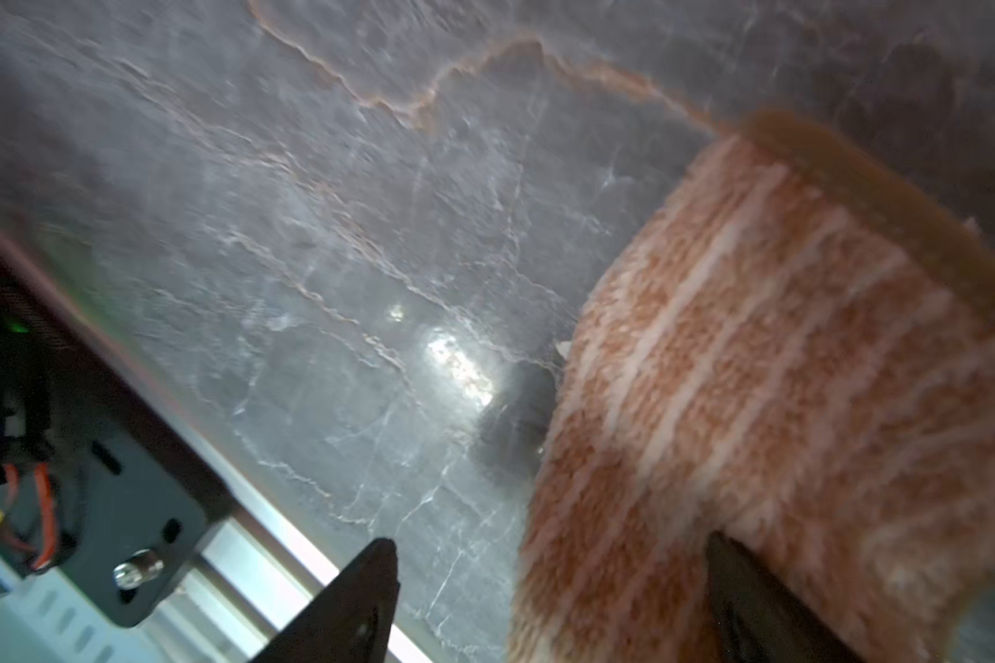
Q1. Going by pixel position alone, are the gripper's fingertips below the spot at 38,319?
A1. Yes

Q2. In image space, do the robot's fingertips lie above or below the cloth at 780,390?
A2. Below

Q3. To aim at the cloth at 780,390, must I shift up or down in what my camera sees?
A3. Up

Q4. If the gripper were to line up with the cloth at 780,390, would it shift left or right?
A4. Right

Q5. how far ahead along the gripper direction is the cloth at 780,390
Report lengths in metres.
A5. 0.012 metres

